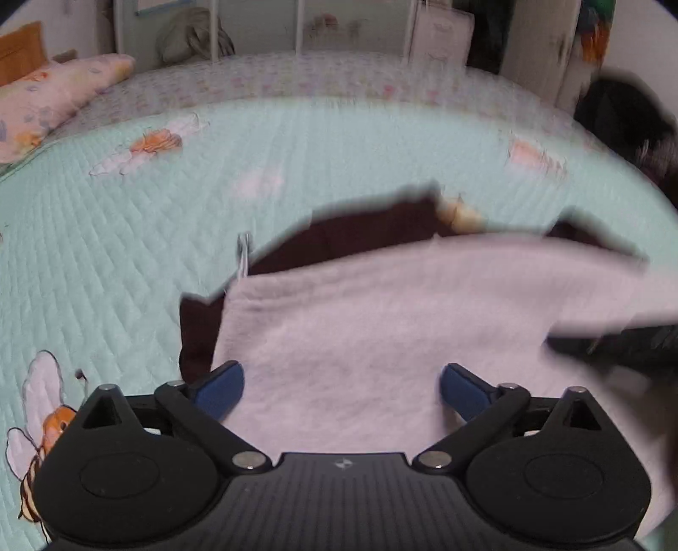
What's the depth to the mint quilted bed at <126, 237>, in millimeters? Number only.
219
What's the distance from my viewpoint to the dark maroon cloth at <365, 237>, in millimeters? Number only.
201
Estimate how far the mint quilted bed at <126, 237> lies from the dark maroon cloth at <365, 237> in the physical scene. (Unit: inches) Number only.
7.8
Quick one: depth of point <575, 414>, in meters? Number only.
0.071
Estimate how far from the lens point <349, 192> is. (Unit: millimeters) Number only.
273
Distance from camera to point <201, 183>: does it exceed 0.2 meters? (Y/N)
Y
